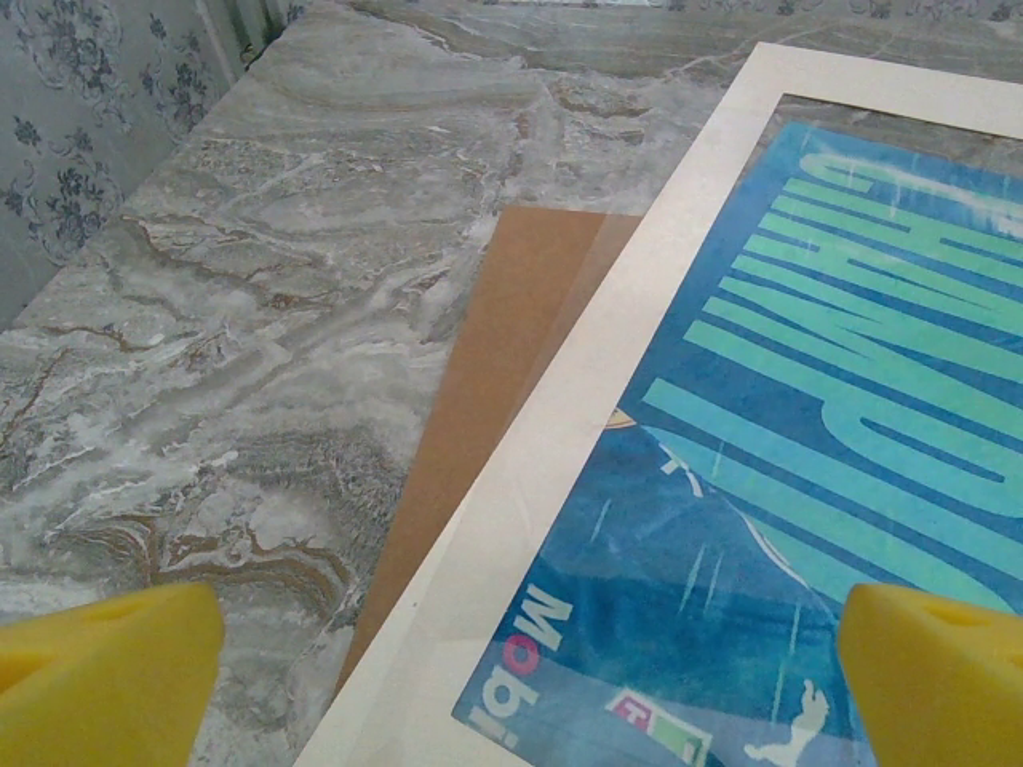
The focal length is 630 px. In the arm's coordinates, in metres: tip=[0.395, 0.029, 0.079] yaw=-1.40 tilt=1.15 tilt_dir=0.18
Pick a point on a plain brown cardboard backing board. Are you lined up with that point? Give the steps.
Plain brown cardboard backing board: at (549, 259)
Where the gripper would land, going straight down: (537, 717)
Error right in the image ≈ 0.006 m
Error up in the image ≈ 0.153 m
Image right, in the arm's axes = (cos(yaw), sin(yaw)) = (cos(-1.40), sin(-1.40)) = (0.170, -0.985)
Image up, in the arm's axes = (-sin(yaw), cos(yaw)) = (0.985, 0.170)
Move = error right · image right + error up · image up = 0.006 · (0.170, -0.985) + 0.153 · (0.985, 0.170) = (0.152, 0.020) m
Target = tip + move = (0.395, 0.029) + (0.152, 0.020) = (0.547, 0.049) m
Distance to move = √(0.152² + 0.020²) = 0.153 m
Lined up (within 0.02 m)? 0.153 ≥ 0.02, so no
